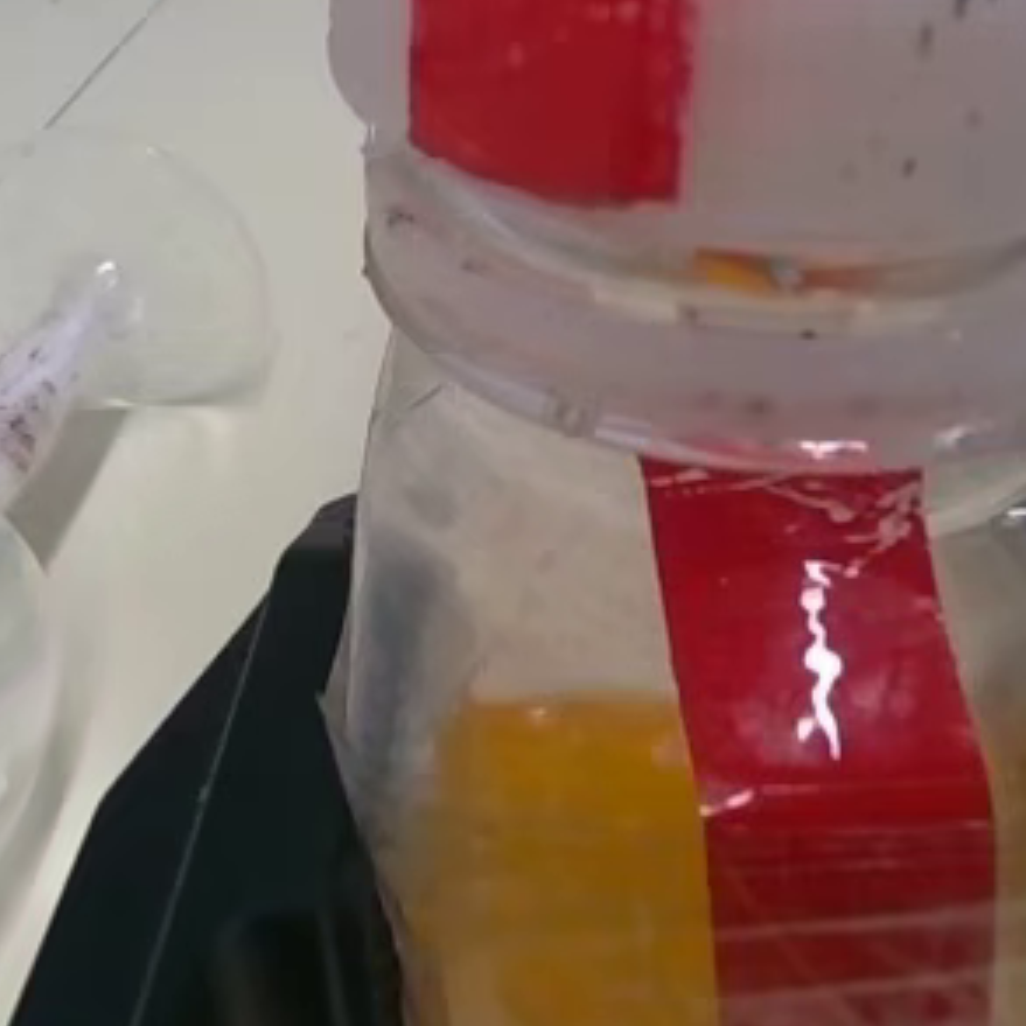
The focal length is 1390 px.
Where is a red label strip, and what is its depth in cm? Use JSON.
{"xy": [824, 712], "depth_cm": 5.6}
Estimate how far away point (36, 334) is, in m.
0.305
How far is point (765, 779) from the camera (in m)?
0.055
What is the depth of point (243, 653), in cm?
7.1
